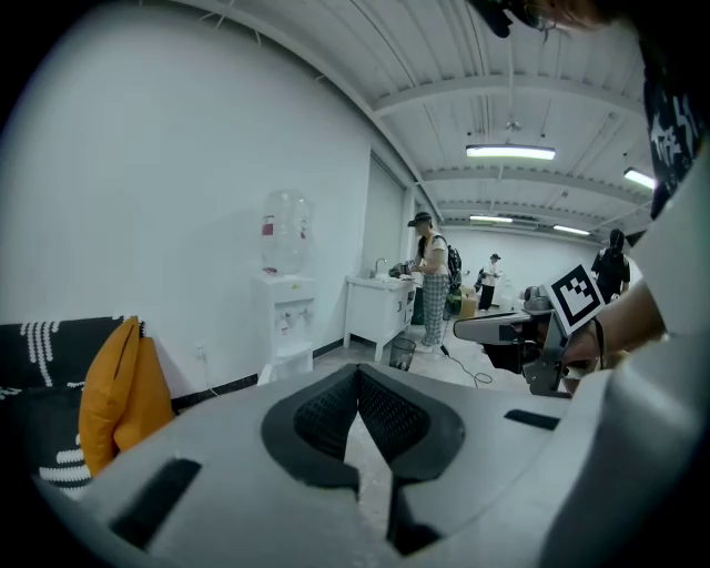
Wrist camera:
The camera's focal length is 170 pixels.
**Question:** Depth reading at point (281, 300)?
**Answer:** 0.8 m

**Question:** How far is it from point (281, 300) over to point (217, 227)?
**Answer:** 0.6 m

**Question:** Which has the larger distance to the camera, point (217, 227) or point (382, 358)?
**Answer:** point (382, 358)

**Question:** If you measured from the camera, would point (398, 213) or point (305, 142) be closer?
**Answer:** point (305, 142)

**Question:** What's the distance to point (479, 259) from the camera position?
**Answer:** 4.2 m

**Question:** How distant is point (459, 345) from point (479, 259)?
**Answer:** 3.6 m

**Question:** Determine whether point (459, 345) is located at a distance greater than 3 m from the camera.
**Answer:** no

